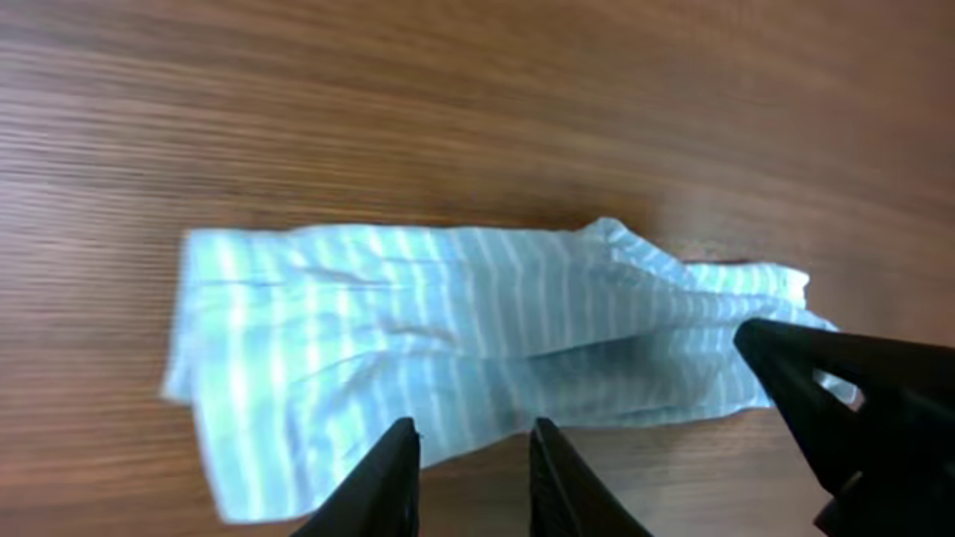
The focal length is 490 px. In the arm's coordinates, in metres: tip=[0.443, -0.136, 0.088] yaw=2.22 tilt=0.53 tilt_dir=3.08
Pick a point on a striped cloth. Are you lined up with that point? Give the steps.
Striped cloth: at (475, 328)
Going straight down, the gripper lands at: (385, 343)
Offset right in the picture ≈ 0.037 m
Offset up in the picture ≈ 0.004 m
Picture right, in the arm's axes = (cos(yaw), sin(yaw)) = (cos(2.22), sin(2.22)) = (-0.605, 0.797)
Picture up, in the arm's axes = (-sin(yaw), cos(yaw)) = (-0.797, -0.605)
Move = offset right × picture right + offset up × picture up = 0.037 × (-0.605, 0.797) + 0.004 × (-0.797, -0.605) = (-0.026, 0.027) m
Target = tip + move = (0.443, -0.136) + (-0.026, 0.027) = (0.417, -0.109) m
Length of the move = √((-0.026)² + 0.027²) = 0.037 m
Lined up (within 0.02 m)? 0.037 ≥ 0.02, so no
